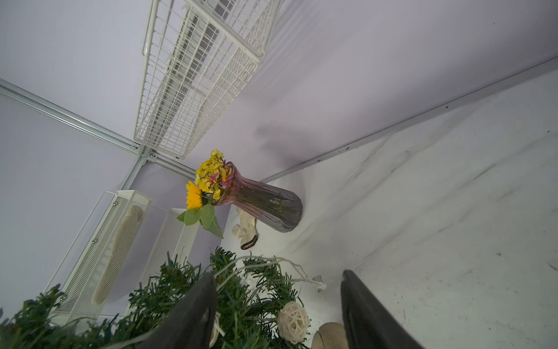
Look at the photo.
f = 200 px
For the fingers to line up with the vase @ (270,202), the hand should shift 0.016 m left.
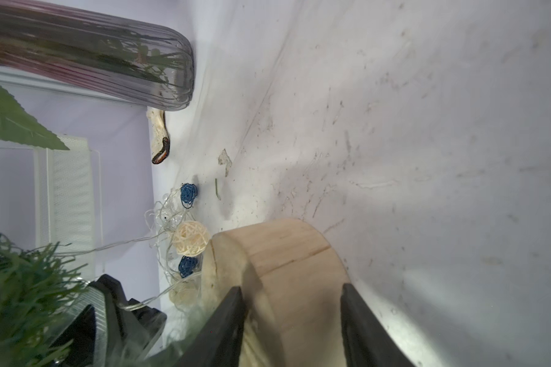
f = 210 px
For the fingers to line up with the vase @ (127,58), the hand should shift 0.196 m left.
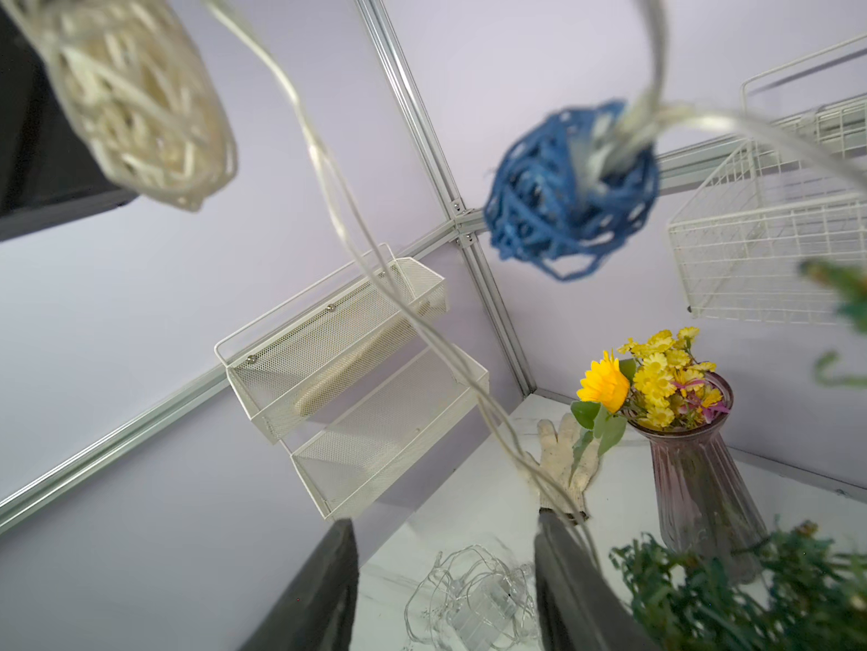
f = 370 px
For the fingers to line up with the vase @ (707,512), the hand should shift 0.273 m right.
